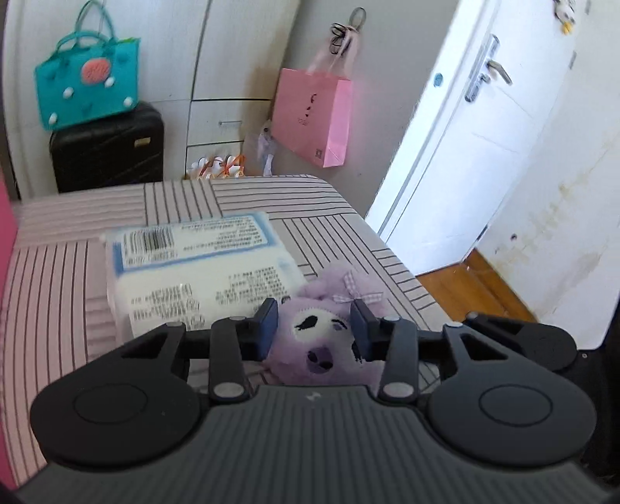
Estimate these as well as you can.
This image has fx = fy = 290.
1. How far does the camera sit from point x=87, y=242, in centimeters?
Looks like 18.3 centimeters.
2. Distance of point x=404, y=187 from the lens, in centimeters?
It's 78.5 centimeters away.
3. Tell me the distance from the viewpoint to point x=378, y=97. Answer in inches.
Around 26.9 inches.
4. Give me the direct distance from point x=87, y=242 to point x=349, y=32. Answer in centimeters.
They're about 81.6 centimeters apart.
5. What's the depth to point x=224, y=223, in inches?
That's 8.5 inches.
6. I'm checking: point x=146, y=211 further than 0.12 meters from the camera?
yep
